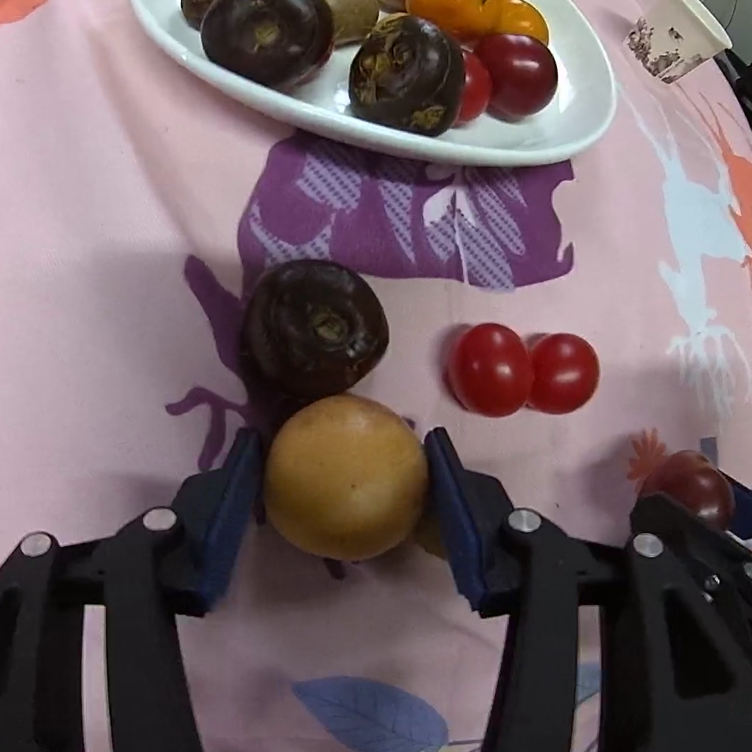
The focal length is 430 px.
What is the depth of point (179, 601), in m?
0.063
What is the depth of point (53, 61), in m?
0.136
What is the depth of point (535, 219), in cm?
17.2
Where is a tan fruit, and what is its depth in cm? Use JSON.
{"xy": [346, 464], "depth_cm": 10.2}
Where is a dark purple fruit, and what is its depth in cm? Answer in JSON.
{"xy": [408, 70], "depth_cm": 12.9}
